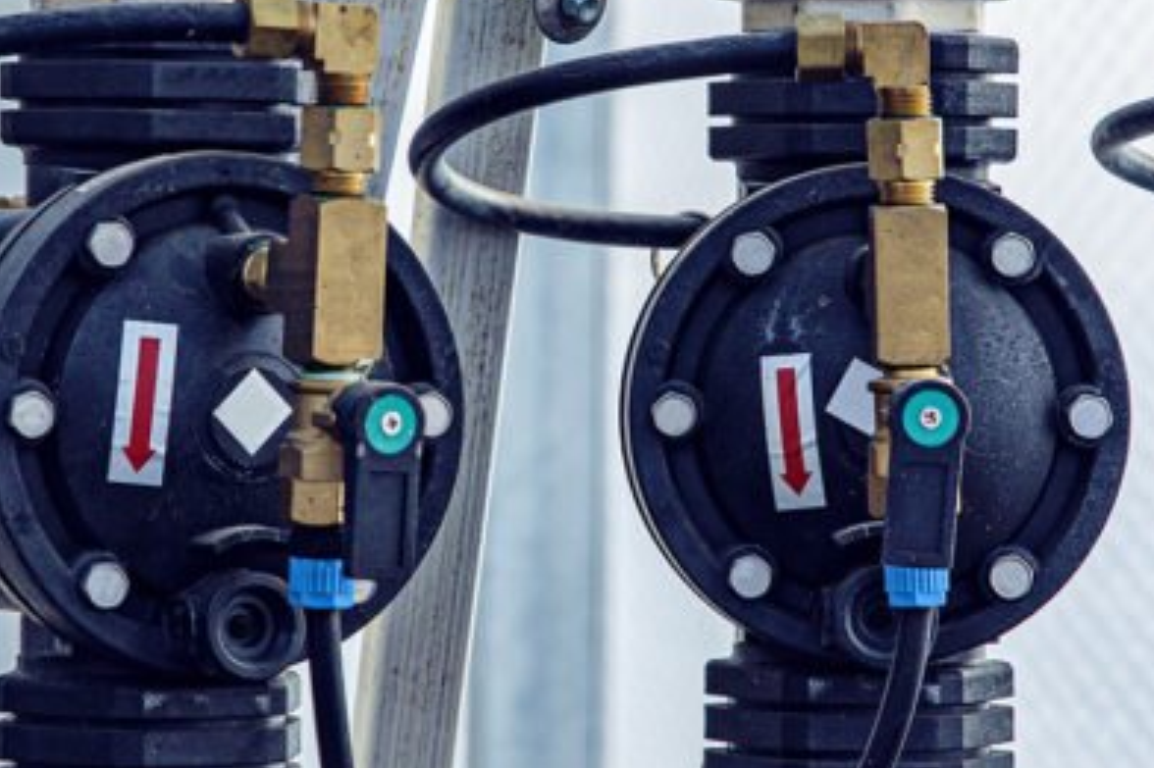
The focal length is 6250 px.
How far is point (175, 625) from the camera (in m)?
1.464
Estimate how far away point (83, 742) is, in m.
1.475
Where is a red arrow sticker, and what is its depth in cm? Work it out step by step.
Location: (142, 404)
Opposite edges: (133, 484), (151, 325)
Size in the image = sqrt((151 - 133)**2 + (484 - 325)**2) = 160 px
Real size ~ 3.7 cm
Depth = focal length * real size / size in the image = 6250 * 3.7 / 160 = 144.5 cm
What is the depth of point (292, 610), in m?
1.468
